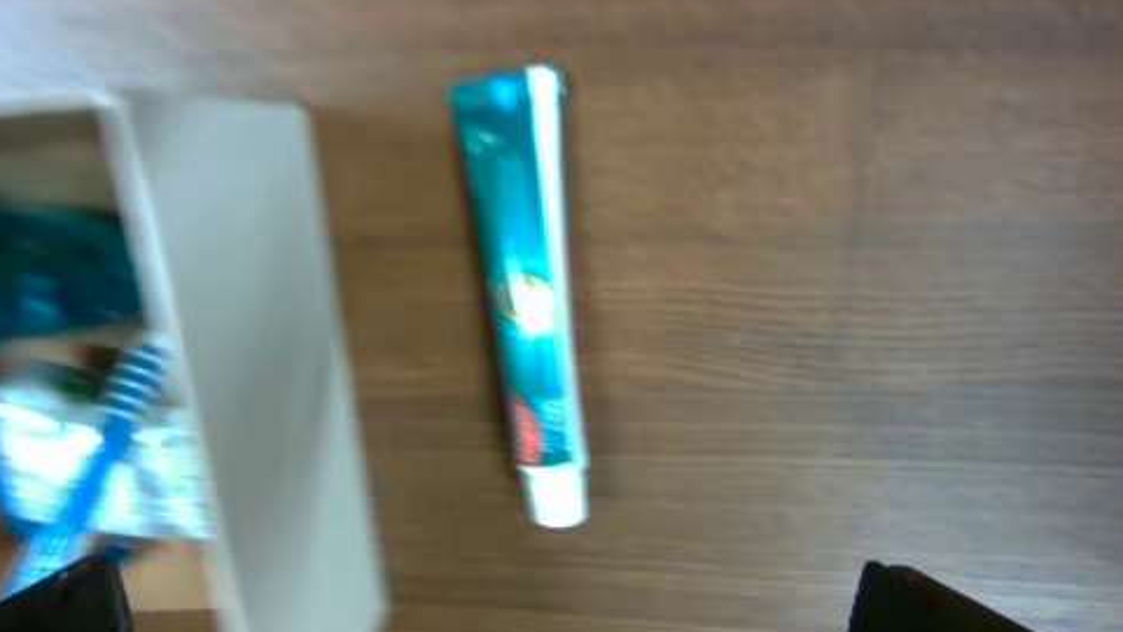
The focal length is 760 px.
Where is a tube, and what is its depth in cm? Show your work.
Position in the image: (507, 106)
Endpoints: (506, 72), (535, 521)
Apparent span = √((535 - 506)² + (521 - 72)²) = 450 px
Physical span ≈ 14.5 cm
Depth = focal length · physical span / apparent span = 760 · 14.5 / 450 = 24.5 cm
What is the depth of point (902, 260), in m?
0.24
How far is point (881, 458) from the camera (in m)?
0.26
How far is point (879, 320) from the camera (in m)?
0.24
